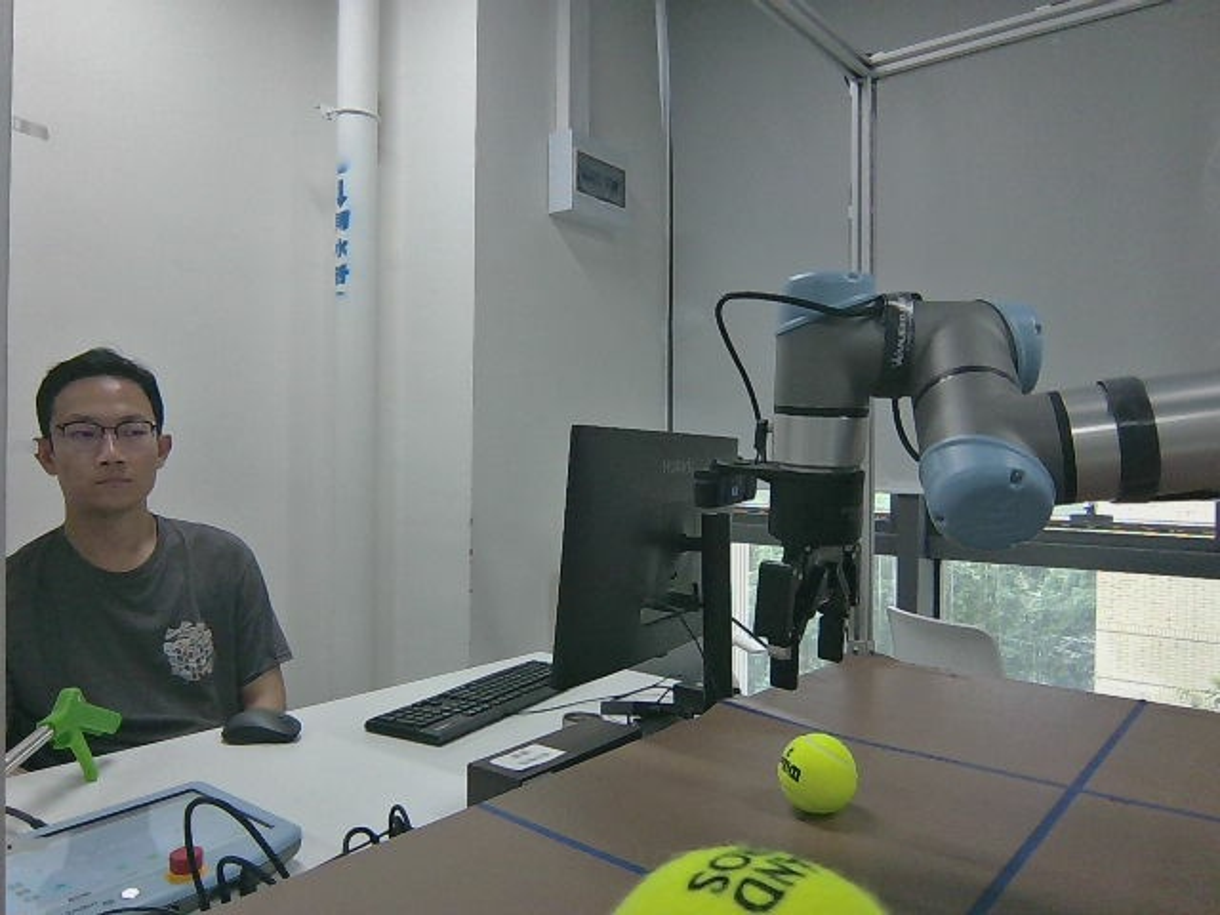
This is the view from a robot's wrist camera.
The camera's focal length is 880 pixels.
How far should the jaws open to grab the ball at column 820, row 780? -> 6.7 cm
